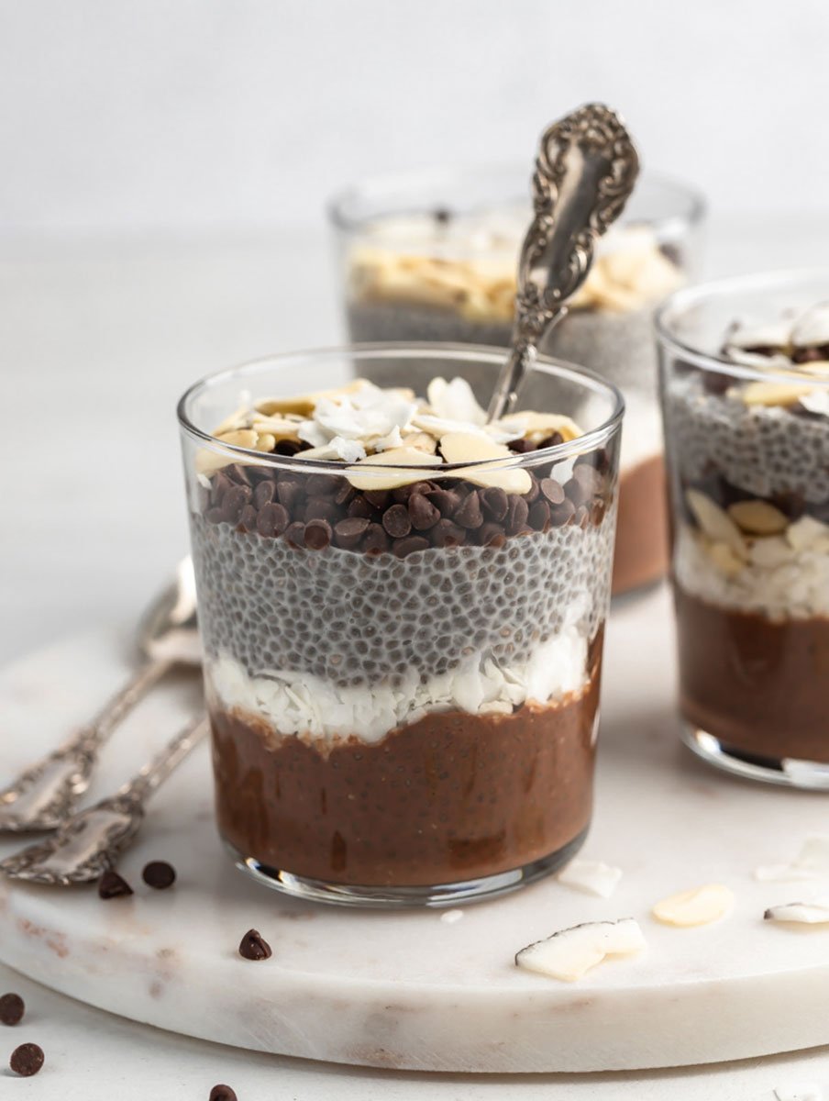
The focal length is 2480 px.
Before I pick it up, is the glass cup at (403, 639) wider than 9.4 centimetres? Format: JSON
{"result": false}

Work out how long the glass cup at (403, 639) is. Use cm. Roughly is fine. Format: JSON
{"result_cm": 10}

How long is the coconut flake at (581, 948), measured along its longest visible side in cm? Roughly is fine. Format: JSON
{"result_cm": 2}

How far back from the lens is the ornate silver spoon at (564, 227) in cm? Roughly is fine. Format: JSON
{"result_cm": 49}

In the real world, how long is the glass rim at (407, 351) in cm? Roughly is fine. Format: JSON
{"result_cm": 8}

